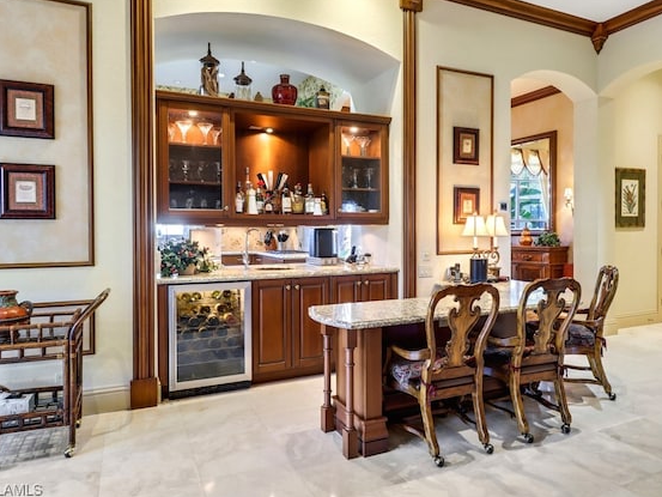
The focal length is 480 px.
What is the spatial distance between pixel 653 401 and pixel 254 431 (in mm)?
2959

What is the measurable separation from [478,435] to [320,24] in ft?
11.5

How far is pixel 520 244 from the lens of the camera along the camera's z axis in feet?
24.3

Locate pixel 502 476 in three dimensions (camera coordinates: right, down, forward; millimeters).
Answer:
(913, 1212, 2563)

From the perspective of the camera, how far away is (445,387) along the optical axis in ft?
9.12

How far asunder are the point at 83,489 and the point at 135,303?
1405 mm

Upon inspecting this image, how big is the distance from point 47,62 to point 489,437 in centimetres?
383

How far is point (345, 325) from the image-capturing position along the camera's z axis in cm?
262

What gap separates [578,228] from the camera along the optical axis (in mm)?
6029

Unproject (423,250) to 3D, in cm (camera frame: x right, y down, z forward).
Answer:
(92, 2, 479)

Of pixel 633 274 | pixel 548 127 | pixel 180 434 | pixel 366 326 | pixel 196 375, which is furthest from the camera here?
pixel 548 127

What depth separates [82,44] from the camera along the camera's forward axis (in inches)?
137

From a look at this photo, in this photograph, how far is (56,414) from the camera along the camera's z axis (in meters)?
2.89

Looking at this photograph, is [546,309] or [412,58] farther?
[412,58]

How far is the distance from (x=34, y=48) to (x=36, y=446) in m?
2.62

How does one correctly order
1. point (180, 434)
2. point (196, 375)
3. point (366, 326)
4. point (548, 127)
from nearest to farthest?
point (366, 326) → point (180, 434) → point (196, 375) → point (548, 127)

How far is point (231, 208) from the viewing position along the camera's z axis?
423cm

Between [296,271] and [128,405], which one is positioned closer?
[128,405]

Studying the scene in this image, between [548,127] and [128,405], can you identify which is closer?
[128,405]

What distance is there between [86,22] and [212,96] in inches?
40.7

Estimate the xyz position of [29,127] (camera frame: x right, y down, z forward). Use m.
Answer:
(-2.05, -0.82, 3.35)

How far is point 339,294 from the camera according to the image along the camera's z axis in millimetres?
4425

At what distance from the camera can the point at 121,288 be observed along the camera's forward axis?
360cm
